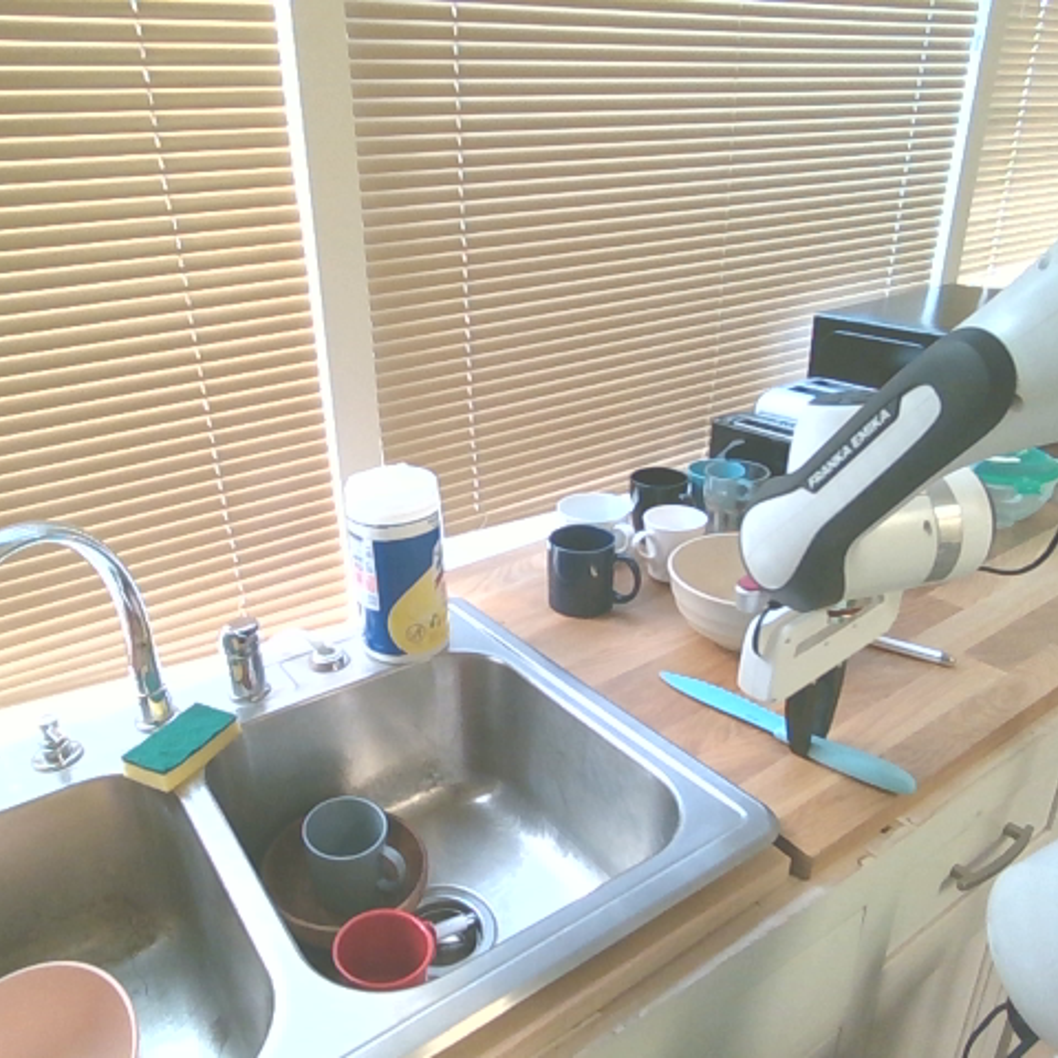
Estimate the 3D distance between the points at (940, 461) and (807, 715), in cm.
37.4
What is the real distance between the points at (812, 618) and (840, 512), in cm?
21.1
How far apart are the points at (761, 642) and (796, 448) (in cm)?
16.4
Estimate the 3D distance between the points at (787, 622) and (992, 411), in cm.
30.1
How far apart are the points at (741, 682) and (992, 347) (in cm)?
37.1
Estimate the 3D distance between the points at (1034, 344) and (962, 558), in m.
0.21
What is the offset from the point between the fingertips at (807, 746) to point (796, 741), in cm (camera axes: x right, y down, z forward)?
-1.6, -0.8, -1.4
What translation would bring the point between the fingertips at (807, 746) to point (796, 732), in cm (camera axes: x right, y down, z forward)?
-1.9, -1.7, -2.0
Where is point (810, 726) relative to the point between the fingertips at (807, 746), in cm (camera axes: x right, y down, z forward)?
-1.2, -2.7, -3.4
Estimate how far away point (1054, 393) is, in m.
0.45
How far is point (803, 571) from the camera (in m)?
0.60
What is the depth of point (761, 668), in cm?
73.5
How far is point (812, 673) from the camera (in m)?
0.77
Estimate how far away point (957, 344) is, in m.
0.48
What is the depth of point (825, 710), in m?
0.83
